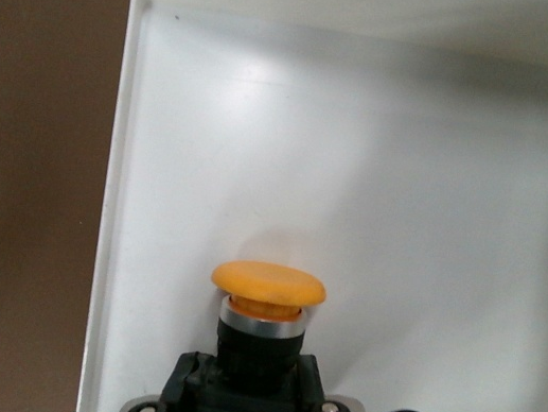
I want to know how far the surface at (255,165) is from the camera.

approx. 6.1 inches

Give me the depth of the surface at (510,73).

approx. 6.2 inches

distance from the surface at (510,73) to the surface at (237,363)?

approx. 5.8 inches

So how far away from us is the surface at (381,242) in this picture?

approx. 6.2 inches

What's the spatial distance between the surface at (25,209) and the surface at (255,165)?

approx. 12.0 inches

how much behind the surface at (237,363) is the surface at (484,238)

approx. 1.2 inches

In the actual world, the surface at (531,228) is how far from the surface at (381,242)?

approx. 2.4 inches

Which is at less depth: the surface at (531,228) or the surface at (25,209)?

the surface at (531,228)

